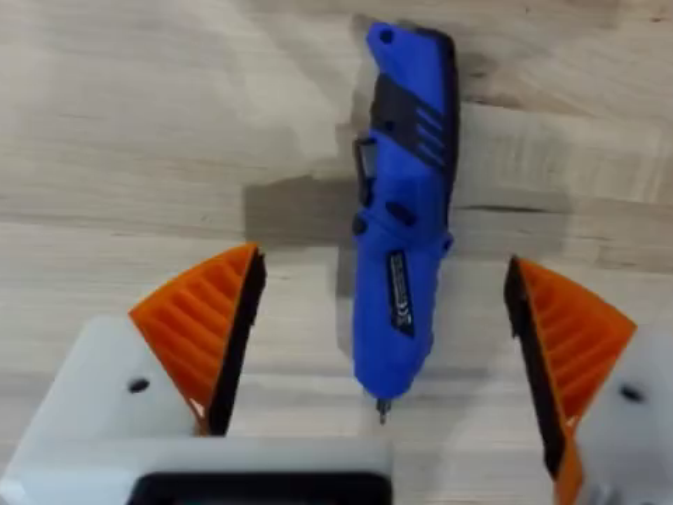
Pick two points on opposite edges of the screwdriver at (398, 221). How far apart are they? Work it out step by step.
Actual span ~ 5.0 cm
Endpoints: (355, 220), (447, 223)
Span in the image = sqrt((447 - 355)**2 + (223 - 220)**2) = 92 px
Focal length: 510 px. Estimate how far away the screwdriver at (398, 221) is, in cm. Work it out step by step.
Distance = focal length * actual span / span in the image = 510 * 5.0 / 92 = 27.7 cm
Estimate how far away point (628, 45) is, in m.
0.299
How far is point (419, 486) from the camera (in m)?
0.372
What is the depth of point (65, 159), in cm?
27.4
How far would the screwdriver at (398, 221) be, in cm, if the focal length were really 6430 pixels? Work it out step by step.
Distance = focal length * actual span / span in the image = 6430 * 5.0 / 92 = 349.5 cm
